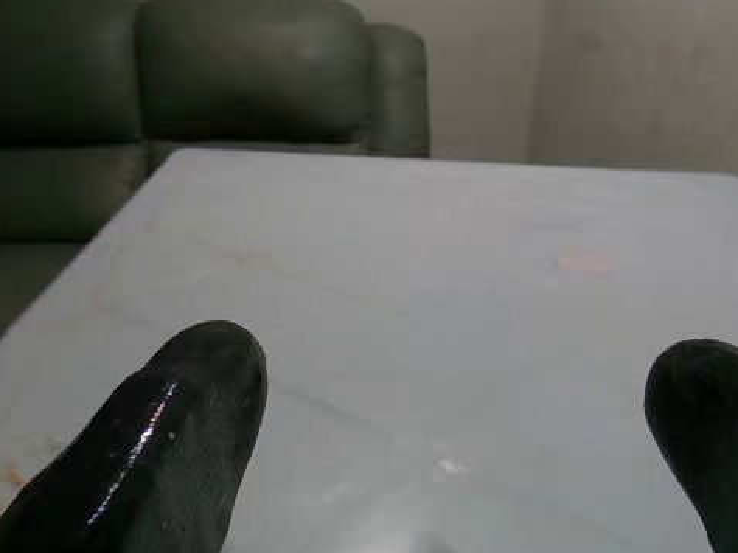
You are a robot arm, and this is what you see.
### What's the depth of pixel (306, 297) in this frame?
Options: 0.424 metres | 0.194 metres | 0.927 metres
0.424 metres

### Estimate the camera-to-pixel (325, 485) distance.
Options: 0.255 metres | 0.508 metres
0.255 metres

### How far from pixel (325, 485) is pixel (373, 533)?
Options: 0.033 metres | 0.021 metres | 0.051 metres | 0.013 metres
0.033 metres

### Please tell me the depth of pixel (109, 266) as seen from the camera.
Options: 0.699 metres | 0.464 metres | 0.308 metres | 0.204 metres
0.464 metres

